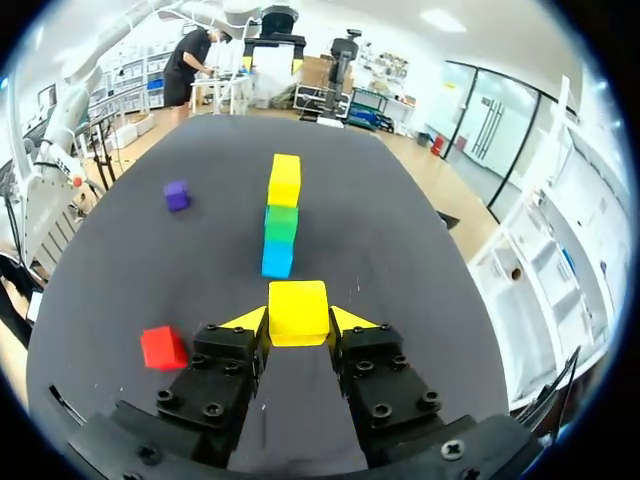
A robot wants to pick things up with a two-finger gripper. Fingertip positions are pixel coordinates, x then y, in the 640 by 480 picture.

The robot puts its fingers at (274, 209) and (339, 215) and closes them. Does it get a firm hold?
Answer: No

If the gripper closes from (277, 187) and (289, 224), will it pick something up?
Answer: No

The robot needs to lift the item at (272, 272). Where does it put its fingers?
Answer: [[258, 202], [306, 206]]

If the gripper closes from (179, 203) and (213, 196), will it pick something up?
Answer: No

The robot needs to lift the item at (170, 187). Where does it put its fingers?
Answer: [[162, 203], [194, 196]]

